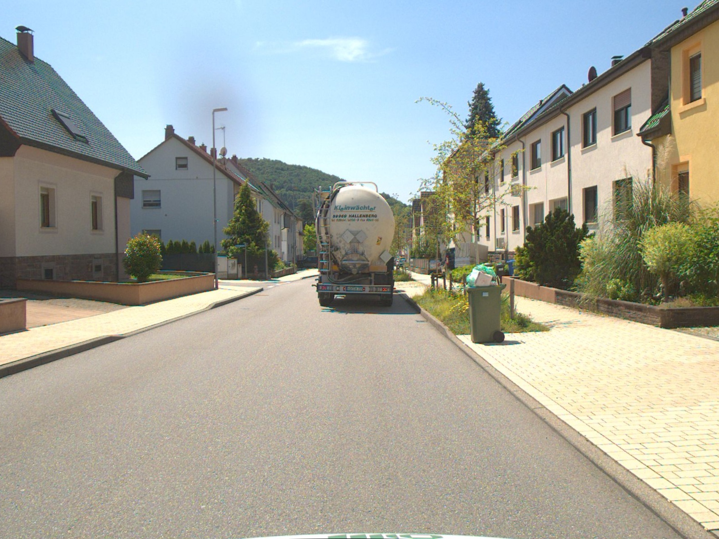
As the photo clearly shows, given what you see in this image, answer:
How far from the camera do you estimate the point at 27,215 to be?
22.9 metres

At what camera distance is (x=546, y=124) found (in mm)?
33564

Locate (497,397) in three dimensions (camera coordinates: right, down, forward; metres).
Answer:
(1.61, 1.42, 8.50)

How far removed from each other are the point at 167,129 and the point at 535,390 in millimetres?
52544

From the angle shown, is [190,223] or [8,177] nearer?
[8,177]

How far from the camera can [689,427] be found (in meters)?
6.47

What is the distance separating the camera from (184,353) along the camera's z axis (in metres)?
12.1

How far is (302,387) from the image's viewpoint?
29.2 feet

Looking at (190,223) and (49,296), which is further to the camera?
(190,223)

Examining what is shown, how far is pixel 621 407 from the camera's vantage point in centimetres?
746

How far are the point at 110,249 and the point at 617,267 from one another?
67.9 ft

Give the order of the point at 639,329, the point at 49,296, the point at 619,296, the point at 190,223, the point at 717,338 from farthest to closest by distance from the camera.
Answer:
the point at 190,223 > the point at 49,296 > the point at 619,296 > the point at 639,329 > the point at 717,338

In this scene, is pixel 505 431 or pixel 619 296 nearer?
pixel 505 431

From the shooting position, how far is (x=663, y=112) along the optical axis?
20.9 meters

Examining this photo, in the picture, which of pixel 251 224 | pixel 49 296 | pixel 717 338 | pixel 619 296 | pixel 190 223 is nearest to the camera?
pixel 717 338

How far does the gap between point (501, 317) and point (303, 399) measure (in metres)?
6.36

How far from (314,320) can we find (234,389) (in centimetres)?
999

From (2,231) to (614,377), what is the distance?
19426 mm

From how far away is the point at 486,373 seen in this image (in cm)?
1022

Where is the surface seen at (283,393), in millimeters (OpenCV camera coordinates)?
(-889, 1377, 8444)

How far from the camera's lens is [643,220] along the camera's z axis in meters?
17.9

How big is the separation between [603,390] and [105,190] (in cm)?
2537

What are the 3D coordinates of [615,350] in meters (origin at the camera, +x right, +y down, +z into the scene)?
(4.02, 1.21, 11.49)
